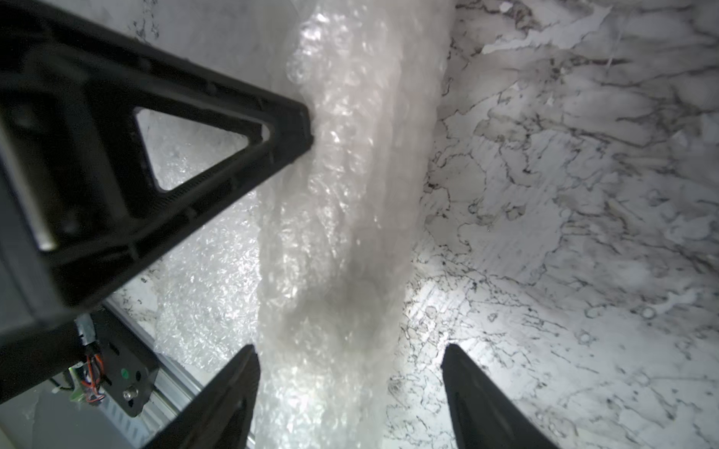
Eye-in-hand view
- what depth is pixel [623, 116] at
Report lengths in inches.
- 4.5 in
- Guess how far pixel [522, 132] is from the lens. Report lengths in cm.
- 12.6 cm
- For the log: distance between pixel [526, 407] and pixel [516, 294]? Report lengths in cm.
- 6.0 cm
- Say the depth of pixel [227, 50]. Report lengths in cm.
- 16.7 cm
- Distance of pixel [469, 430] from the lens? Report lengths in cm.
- 8.3 cm
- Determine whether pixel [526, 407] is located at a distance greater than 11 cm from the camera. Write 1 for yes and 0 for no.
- 1
